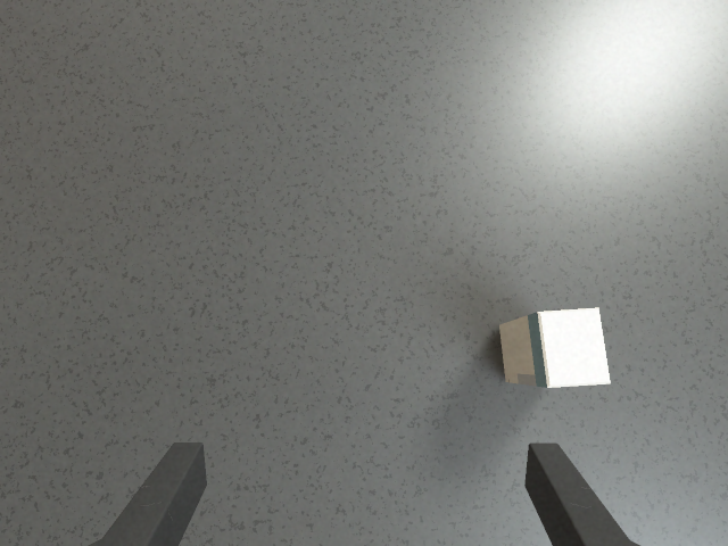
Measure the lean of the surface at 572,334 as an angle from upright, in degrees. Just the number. 90
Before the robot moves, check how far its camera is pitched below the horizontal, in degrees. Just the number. 79
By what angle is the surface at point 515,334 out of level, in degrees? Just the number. 90
